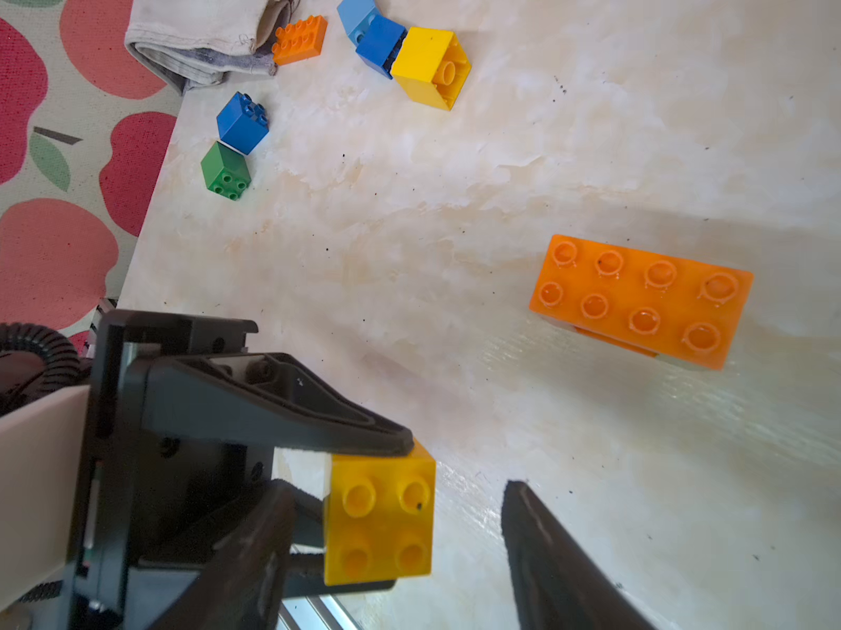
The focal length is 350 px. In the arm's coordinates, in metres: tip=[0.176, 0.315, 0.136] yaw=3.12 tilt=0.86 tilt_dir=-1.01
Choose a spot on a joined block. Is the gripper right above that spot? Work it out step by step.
Joined block: at (379, 504)
Spot straight below the gripper: (410, 497)
Error right in the image: about -0.008 m
Error up in the image: about -0.002 m
Image right, in the arm's axes = (cos(yaw), sin(yaw)) = (cos(3.12), sin(3.12)) = (-1.000, 0.022)
Image up, in the arm's axes = (-sin(yaw), cos(yaw)) = (-0.022, -1.000)
Move = error right * image right + error up * image up = -0.008 * (-1.000, 0.022) + (-0.002) * (-0.022, -1.000) = (0.008, 0.002) m
New position = tip + move = (0.176, 0.315) + (0.008, 0.002) = (0.184, 0.317) m
Distance to move = sqrt(0.008^2 + 0.002^2) = 0.008 m
Lined up (within 0.02 m)? 0.008 < 0.02, so yes
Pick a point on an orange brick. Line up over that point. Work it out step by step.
Orange brick: at (659, 305)
Spot straight below the gripper: (410, 497)
Error right in the image: about 0.069 m
Error up in the image: about 0.056 m
Image right, in the arm's axes = (cos(yaw), sin(yaw)) = (cos(3.12), sin(3.12)) = (-1.000, 0.022)
Image up, in the arm's axes = (-sin(yaw), cos(yaw)) = (-0.022, -1.000)
Move = error right * image right + error up * image up = 0.069 * (-1.000, 0.022) + 0.056 * (-0.022, -1.000) = (-0.070, -0.054) m
New position = tip + move = (0.176, 0.315) + (-0.070, -0.054) = (0.106, 0.261) m
Distance to move = sqrt((-0.070)^2 + (-0.054)^2) = 0.088 m
Lined up before moving (within 0.02 m)? 0.088 >= 0.02, so no
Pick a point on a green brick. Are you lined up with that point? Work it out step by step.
Green brick: at (225, 169)
Spot straight below the gripper: (410, 497)
Error right in the image: about -0.262 m
Error up in the image: about 0.229 m
Image right, in the arm's axes = (cos(yaw), sin(yaw)) = (cos(3.12), sin(3.12)) = (-1.000, 0.022)
Image up, in the arm's axes = (-sin(yaw), cos(yaw)) = (-0.022, -1.000)
Move = error right * image right + error up * image up = -0.262 * (-1.000, 0.022) + 0.229 * (-0.022, -1.000) = (0.257, -0.235) m
New position = tip + move = (0.176, 0.315) + (0.257, -0.235) = (0.433, 0.080) m
Distance to move = sqrt(0.257^2 + (-0.235)^2) = 0.348 m
Lined up (within 0.02 m)? 0.348 >= 0.02, so no
